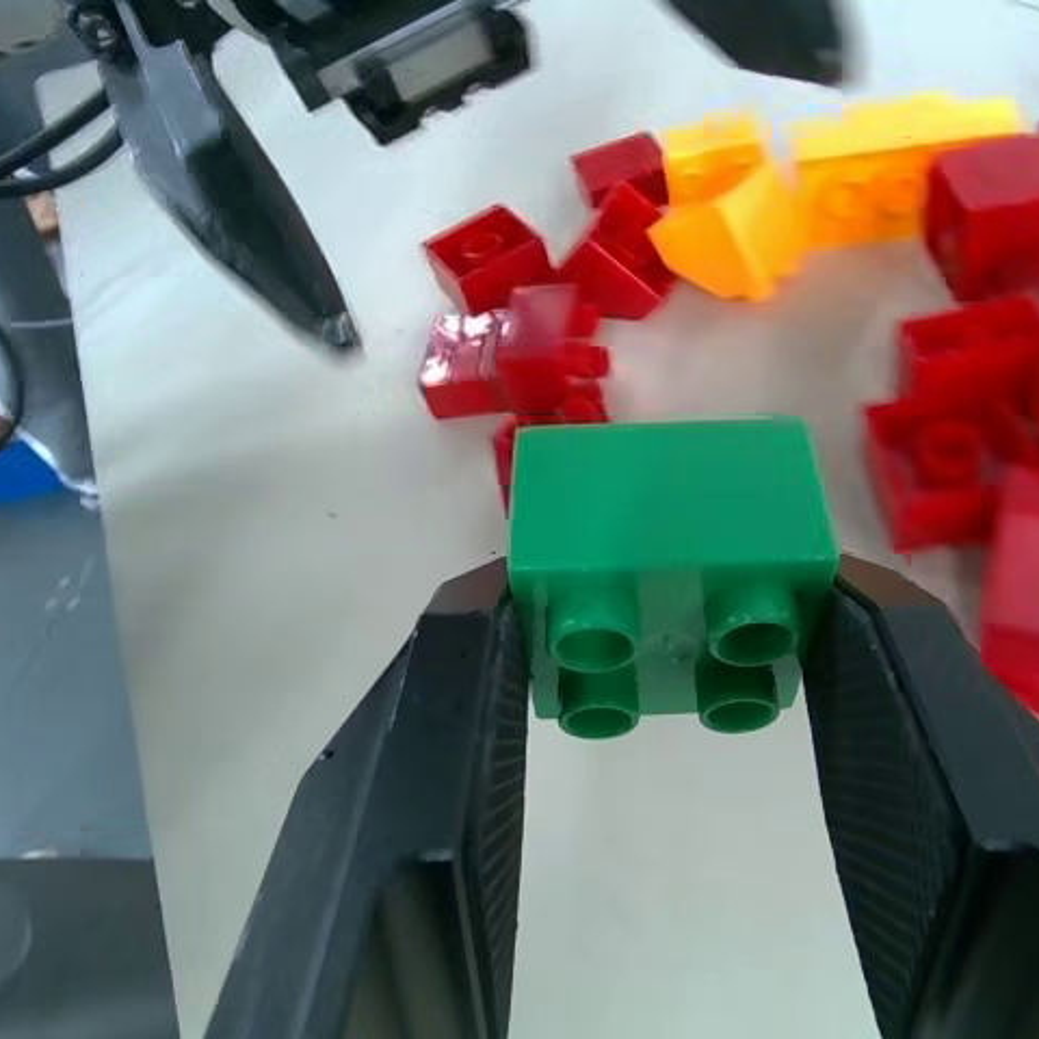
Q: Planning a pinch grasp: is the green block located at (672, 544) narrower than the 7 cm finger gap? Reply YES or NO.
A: YES
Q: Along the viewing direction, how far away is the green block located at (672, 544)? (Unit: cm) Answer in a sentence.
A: The camera is 8.5 cm from the green block located at (672, 544).
